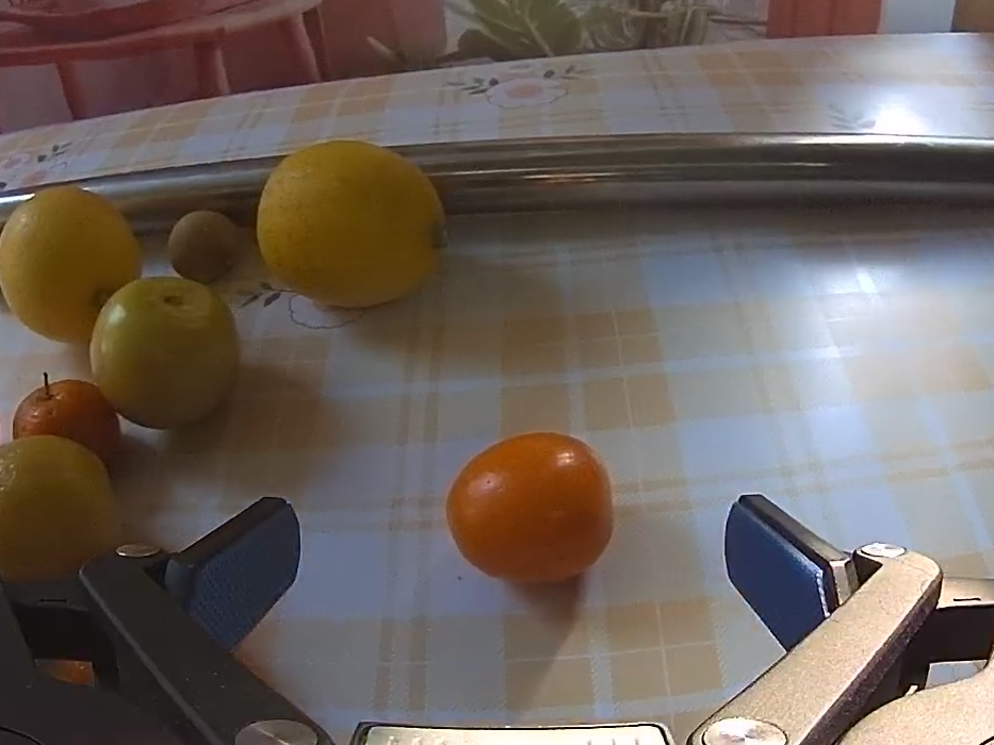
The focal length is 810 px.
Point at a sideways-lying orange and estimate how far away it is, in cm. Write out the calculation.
Location: (532, 506)
Edges: (445, 509), (613, 509)
Size in pixels = 613 - 445 = 168 px
Physical size: about 3.9 cm
Depth = focal length * physical size / size in pixels = 810 * 3.9 / 168 = 18.8 cm
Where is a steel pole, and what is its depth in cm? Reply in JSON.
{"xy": [762, 175], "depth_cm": 28.3}
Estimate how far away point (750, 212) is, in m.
0.294
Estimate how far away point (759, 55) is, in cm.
41.0
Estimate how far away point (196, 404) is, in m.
0.226
